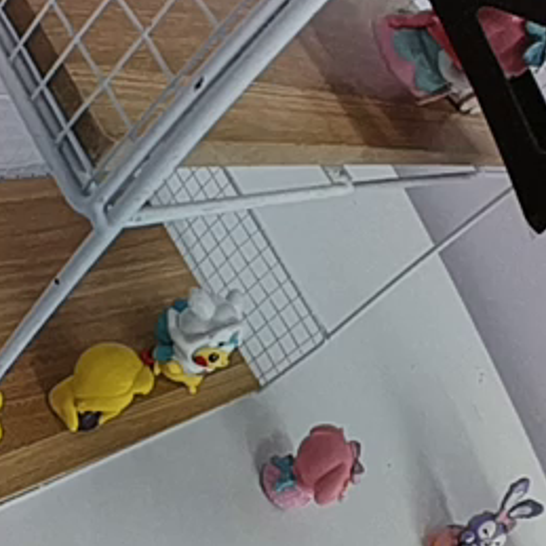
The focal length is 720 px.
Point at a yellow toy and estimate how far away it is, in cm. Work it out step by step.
Pixel: (110, 376)
Endpoints: (79, 358), (119, 412)
Size in pixels = √((119 − 79)² + (412 − 358)²) = 67 px
True size ≈ 3.4 cm
Distance from the camera = focal length × true size / size in pixels = 720 × 3.4 / 67 = 36.5 cm
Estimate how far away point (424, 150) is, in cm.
24.2
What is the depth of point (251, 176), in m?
0.66
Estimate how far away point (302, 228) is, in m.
0.67
